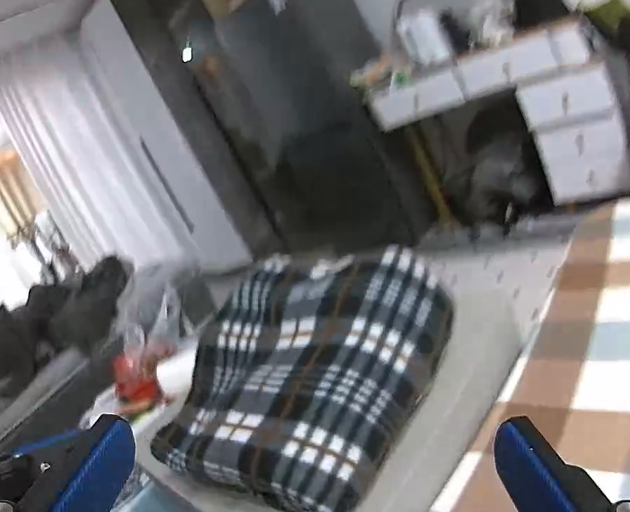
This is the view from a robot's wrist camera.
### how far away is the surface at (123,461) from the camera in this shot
Approx. 9.6 cm

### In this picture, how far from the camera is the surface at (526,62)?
Approx. 117.3 cm

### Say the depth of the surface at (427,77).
Approx. 141.3 cm

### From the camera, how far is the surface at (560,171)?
Approx. 128.3 cm

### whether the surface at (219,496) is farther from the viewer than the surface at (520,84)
No

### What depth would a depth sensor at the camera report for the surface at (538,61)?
Approx. 114.8 cm

